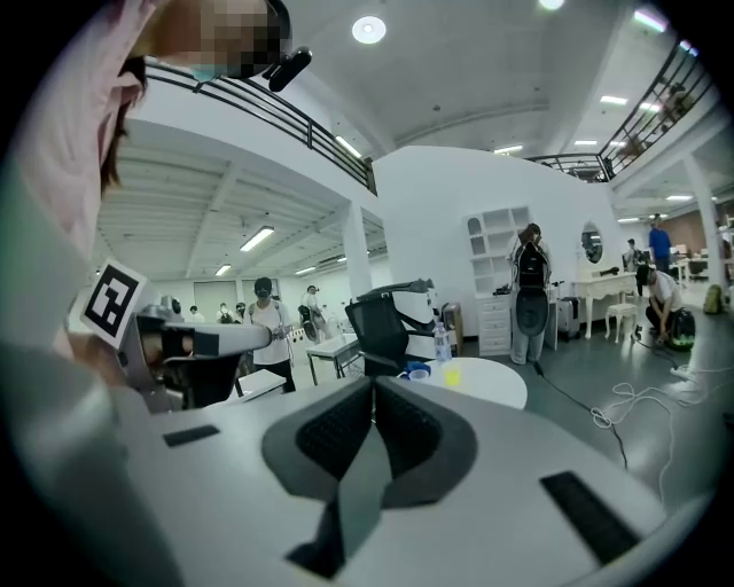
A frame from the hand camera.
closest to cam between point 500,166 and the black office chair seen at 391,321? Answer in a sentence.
The black office chair seen at 391,321 is nearer.
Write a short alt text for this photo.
A fisheye view over a gripper shows people working in a large white room with an upper-level railing.
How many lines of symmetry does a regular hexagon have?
A regular hexagon has six lines of symmetry.
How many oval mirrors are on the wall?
One
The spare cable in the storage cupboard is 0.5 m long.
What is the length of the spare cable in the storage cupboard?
The spare cable is 0.5 m long.
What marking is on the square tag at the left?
It has a blocky black-and-white pattern with a white border.
